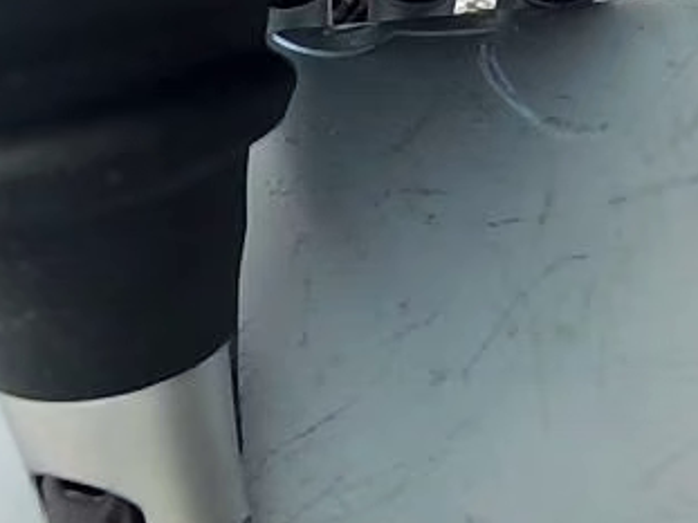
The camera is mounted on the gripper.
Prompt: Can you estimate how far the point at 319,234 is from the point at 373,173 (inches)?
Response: about 0.4 inches

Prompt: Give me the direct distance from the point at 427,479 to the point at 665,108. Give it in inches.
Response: about 2.3 inches

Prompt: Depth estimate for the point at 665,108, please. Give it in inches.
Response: about 3.9 inches

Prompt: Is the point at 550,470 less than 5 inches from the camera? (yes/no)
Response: yes

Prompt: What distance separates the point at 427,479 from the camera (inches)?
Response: about 3.4 inches

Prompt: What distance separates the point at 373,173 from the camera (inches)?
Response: about 3.5 inches

